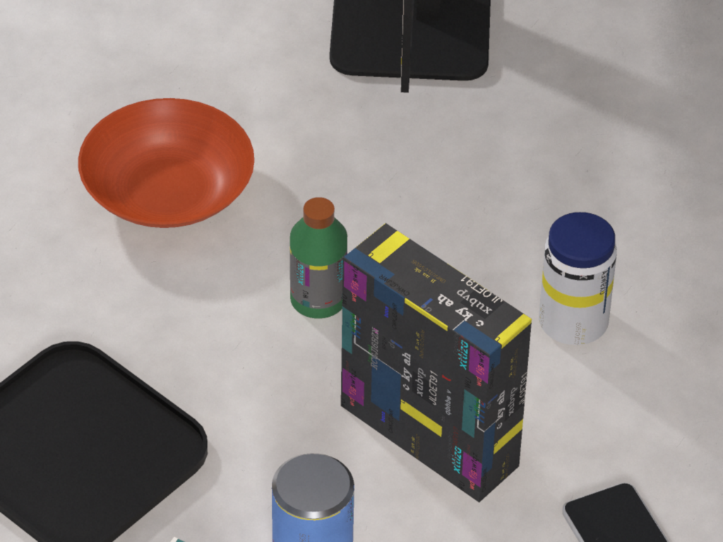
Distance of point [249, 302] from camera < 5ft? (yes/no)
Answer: No
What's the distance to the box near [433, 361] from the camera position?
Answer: Roughly 9.0ft from the viewpoint.
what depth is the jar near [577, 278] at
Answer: About 9.4ft.
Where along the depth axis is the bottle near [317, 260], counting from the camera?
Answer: It's roughly 9.6ft from the lens.
